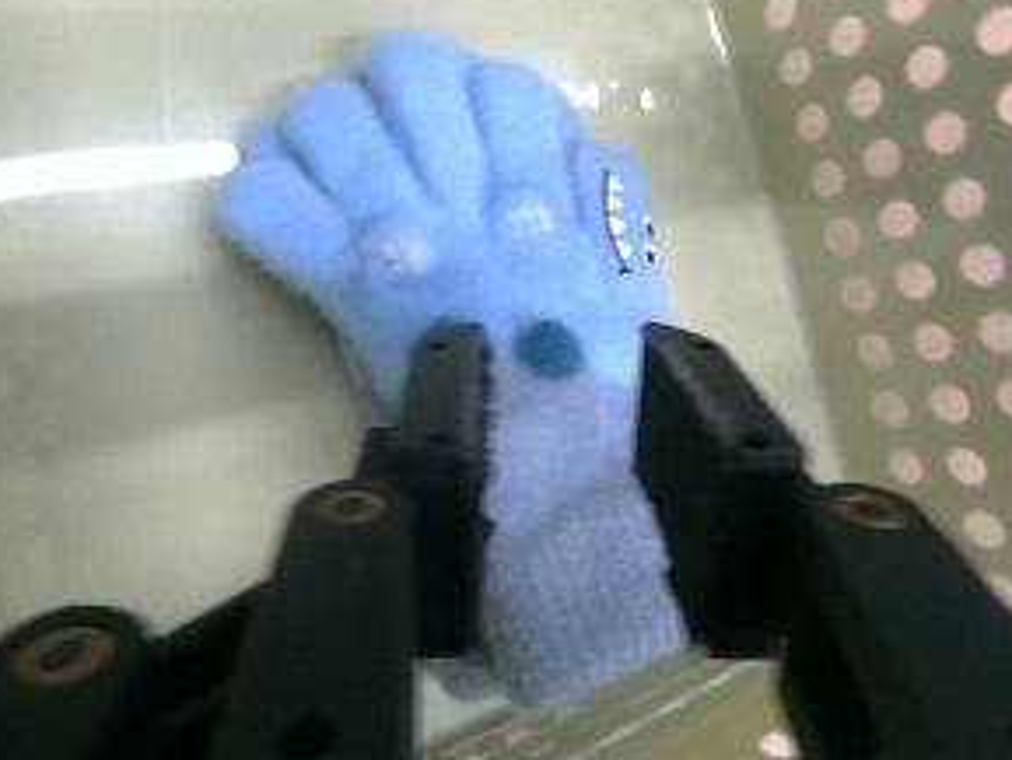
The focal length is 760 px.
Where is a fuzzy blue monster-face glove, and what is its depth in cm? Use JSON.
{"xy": [428, 201], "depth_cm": 15.0}
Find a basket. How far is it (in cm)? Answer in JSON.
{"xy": [57, 408], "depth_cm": 13.8}
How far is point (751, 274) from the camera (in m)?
0.206
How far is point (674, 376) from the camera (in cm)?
9.0
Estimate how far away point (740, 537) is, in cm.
7.6
